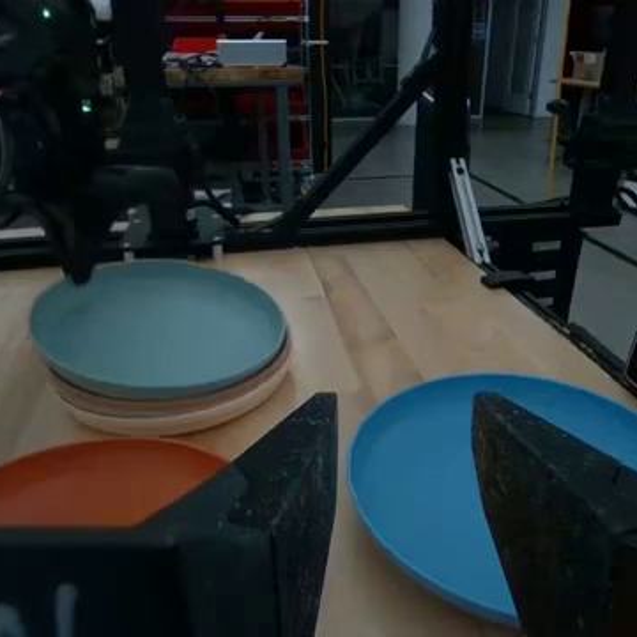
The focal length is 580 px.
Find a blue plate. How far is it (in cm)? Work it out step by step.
Pixel: (167, 330)
Endpoints: (30, 330), (285, 330)
Apparent span = 285 - 30 = 255 px
Physical span ≈ 18.1 cm
Distance = focal length · physical span / apparent span = 580 · 18.1 / 255 = 41.2 cm
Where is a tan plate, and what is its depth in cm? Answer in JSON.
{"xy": [103, 406], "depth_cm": 38.0}
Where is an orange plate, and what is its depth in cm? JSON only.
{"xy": [103, 483], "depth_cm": 33.4}
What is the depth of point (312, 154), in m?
3.574
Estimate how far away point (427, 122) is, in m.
0.765
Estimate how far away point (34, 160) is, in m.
0.376
